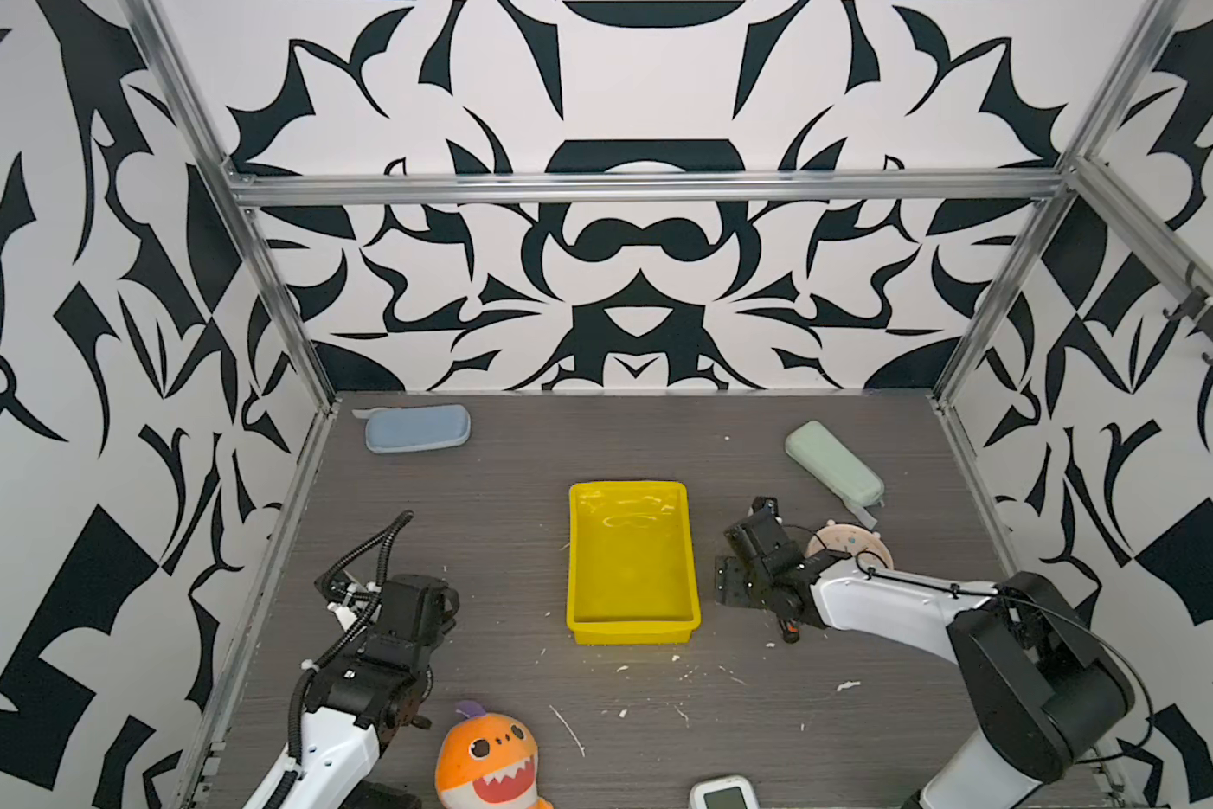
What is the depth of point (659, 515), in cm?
105.3
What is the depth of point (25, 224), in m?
0.63
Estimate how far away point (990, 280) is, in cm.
109.9
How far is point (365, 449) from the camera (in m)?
1.14
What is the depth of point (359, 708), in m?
0.55
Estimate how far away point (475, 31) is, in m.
0.81
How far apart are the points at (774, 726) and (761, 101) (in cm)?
82.6
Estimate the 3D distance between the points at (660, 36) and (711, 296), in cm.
40.9
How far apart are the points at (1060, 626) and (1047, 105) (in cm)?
77.0
